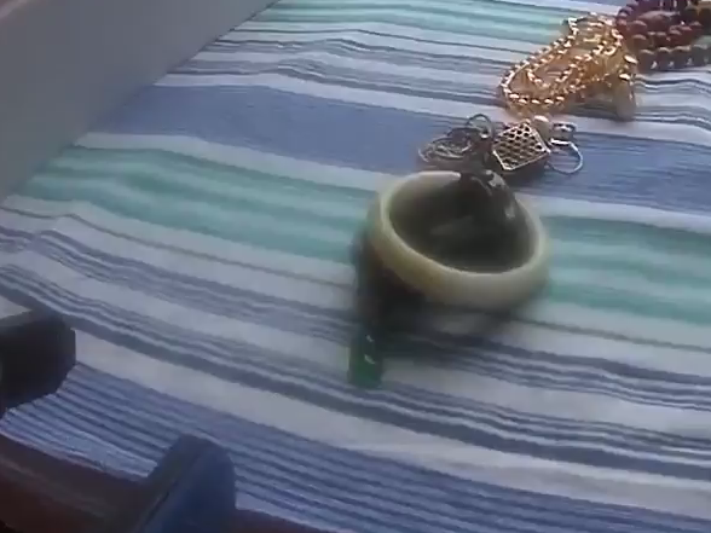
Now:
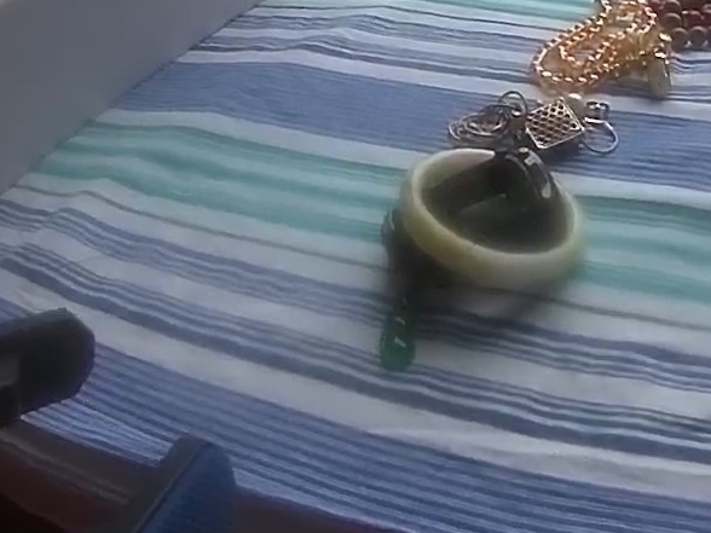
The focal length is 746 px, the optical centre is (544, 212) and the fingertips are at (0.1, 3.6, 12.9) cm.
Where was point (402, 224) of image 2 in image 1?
[371, 245]
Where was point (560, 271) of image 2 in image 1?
[526, 290]
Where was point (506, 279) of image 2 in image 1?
[473, 298]
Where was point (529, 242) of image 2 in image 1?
[495, 262]
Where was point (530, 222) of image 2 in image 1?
[496, 243]
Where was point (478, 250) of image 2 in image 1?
[445, 271]
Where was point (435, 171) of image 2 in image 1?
[404, 193]
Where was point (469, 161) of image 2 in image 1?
[437, 183]
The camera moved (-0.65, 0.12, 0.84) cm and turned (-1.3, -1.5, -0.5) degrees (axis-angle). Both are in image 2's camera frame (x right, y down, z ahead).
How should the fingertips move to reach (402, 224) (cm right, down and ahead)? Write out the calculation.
Same point in image 1: (371, 245)
Lens distortion: too large to triangulate
Estimated depth ≈ 29.1 cm
Right of the camera = (x − centre x) × depth ÷ focal length = (402 − 544) × 29.1 ÷ 746 = -5.5 cm
Down from the camera = (y − centre y) × depth ÷ focal length = (224 − 212) × 29.1 ÷ 746 = 0.5 cm
Offset = (right, down, depth) − fingertips = (-5.5, 0.5, 29.1) − (0.1, 3.6, 12.9) = (-5.6, -3.1, 16.2) cm
Is that point where the fingertips would close? no
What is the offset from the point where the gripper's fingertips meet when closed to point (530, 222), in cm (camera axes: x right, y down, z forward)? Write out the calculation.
Same point in image 1: (496, 243)
Lens distortion: small
Corrected for the turn = (496, 243) rotated by (1.3, 1.5, 0.5) degrees = (515, 226)
Parallax in x = 515 − 530 = -15 px
Pixels from centre = 515 − 544 = -29 px
Depth = (focal length × move right − pixels from centre × move ahead) ÷ parallax = (746 × (-0.65) − (-29) × 0.84) ÷ (-15) = (-484.9 − (-24.36)) ÷ (-15) = -460.54 ÷ (-15) = 30.7 cm
Right of the camera = (x − centre x) × depth ÷ focal length = (530 − 544) × 30.7 ÷ 746 = -0.6 cm
Down from the camera = (y − centre y) × depth ÷ focal length = (222 − 212) × 30.7 ÷ 746 = 0.4 cm
Offset = (right, down, depth) − fingertips = (-0.6, 0.4, 30.7) − (0.1, 3.6, 12.9) = (-0.7, -3.2, 17.8) cm
Is that point where the fingertips would close? no
